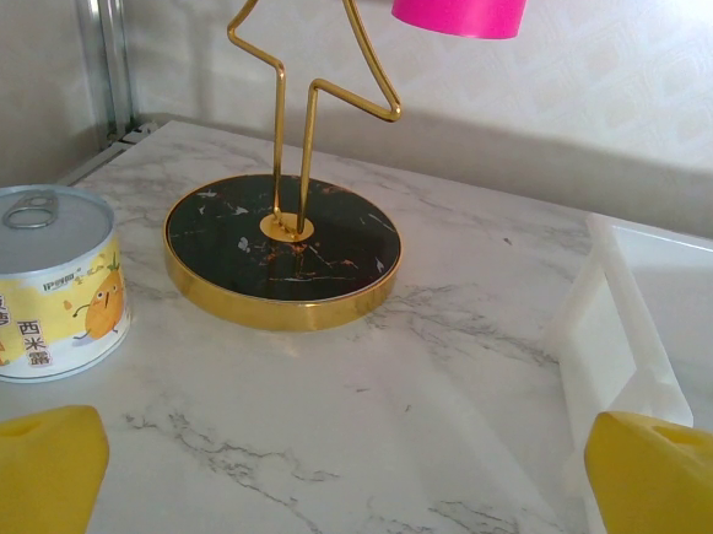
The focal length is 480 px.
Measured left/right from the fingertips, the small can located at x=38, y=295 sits 5.0 inches left.
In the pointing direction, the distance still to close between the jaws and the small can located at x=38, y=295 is 3.9 inches.
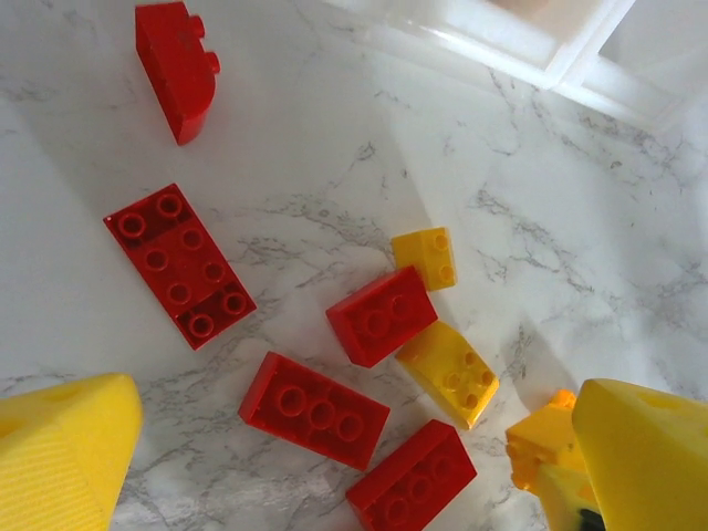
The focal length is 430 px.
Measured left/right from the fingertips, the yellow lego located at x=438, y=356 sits 1.7 inches right.
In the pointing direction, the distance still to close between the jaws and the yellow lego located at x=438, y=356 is 4.4 inches.
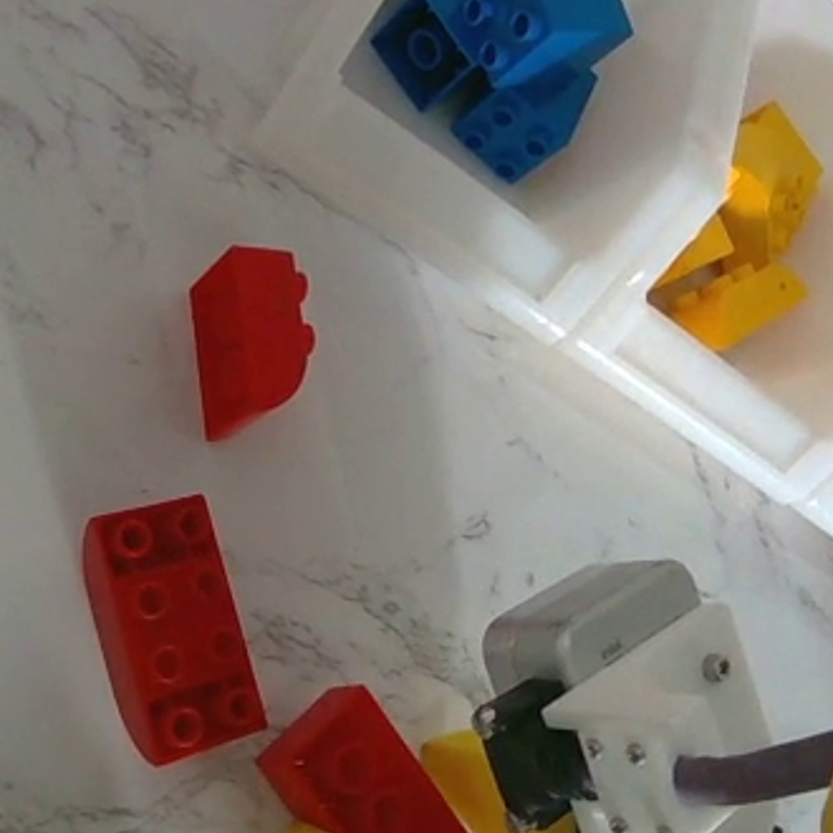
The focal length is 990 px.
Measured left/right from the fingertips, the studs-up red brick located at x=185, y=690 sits 1.5 inches left.
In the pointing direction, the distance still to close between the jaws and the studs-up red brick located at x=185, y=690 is 4.7 inches.
